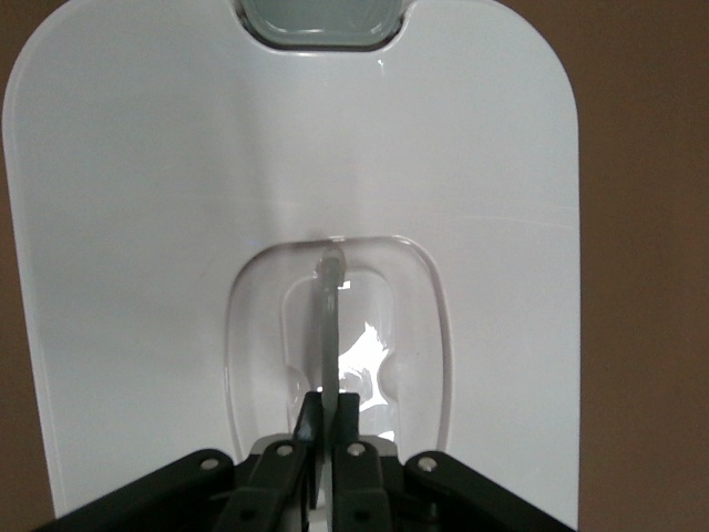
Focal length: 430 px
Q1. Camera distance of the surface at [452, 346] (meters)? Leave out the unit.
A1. 0.192

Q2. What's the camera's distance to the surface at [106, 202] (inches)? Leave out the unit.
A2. 6.3

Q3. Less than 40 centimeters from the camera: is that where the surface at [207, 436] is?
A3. yes

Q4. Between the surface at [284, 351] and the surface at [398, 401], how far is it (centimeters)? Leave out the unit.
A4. 5.6

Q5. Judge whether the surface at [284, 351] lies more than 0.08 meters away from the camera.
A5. yes

